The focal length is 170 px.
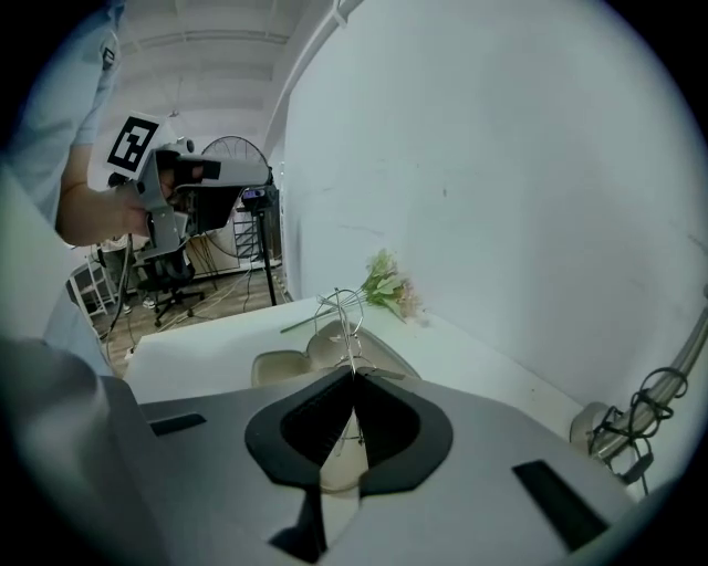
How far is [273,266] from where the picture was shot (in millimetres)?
2578

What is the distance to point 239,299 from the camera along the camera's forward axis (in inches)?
66.82

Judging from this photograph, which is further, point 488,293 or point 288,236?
point 288,236

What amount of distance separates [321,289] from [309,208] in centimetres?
47.1

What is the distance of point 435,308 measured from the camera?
348mm

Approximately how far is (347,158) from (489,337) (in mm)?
667

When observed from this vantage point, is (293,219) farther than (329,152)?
Yes

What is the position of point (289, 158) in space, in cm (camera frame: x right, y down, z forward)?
(-54.3, -102.0, 111.9)

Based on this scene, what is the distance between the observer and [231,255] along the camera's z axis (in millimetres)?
2161

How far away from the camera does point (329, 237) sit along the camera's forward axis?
74.0 cm

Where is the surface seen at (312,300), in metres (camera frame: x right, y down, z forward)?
(-0.096, 0.036, 0.359)

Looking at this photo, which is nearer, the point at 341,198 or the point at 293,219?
the point at 341,198

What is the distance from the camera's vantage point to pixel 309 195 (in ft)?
2.849

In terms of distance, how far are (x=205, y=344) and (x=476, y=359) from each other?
17.69 inches

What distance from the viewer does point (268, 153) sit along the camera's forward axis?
244.6 centimetres

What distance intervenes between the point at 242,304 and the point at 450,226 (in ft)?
6.486

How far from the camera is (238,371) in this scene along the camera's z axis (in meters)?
0.181

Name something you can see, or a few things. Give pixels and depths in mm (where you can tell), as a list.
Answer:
- open case (291,364): 205 mm
- thin wire-framed glasses (341,314)
